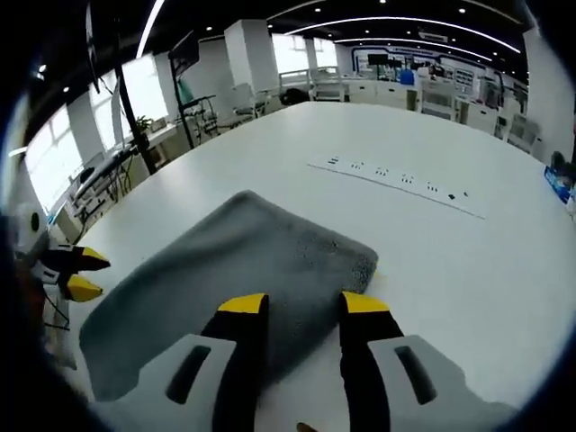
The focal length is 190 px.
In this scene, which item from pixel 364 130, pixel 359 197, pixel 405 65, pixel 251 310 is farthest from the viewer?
pixel 405 65

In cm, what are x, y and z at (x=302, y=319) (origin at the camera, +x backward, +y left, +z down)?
(-11.5, -0.3, 7.4)

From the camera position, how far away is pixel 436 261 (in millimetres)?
146

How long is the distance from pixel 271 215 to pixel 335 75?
2.816 meters

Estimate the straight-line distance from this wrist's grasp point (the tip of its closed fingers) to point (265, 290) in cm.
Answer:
3.8

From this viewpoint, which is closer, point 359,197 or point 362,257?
point 362,257

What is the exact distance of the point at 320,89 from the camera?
2.371 meters

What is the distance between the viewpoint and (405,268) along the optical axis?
15.0 cm

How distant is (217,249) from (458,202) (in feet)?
1.006

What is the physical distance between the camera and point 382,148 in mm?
343

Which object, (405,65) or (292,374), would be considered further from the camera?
(405,65)

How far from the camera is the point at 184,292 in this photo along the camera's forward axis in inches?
5.48

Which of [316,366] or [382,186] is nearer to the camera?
[316,366]

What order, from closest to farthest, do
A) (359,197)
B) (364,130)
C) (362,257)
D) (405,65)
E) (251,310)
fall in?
(251,310) → (362,257) → (359,197) → (364,130) → (405,65)

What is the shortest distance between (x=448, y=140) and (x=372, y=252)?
456 mm

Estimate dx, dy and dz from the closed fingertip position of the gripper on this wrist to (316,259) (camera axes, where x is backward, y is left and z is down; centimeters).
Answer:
(-1.2, -0.2, -1.9)

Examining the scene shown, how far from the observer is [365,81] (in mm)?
1987

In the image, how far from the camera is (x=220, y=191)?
0.300m

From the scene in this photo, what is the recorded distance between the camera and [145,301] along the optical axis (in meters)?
0.128

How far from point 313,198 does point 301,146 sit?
0.190 meters

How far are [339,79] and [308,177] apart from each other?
262.6 cm

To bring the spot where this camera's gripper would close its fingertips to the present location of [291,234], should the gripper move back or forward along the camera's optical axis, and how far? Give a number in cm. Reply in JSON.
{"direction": "forward", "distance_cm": 3.6}

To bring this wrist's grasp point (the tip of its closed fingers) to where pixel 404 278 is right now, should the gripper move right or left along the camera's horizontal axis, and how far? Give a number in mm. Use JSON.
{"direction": "right", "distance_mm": 82}

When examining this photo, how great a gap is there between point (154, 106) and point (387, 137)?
4.900m

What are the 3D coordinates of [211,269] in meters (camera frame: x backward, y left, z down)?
(-0.158, 0.080, 0.054)

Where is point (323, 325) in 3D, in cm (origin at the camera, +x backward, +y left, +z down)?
(-11.4, -1.7, 7.8)

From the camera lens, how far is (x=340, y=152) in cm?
34.5
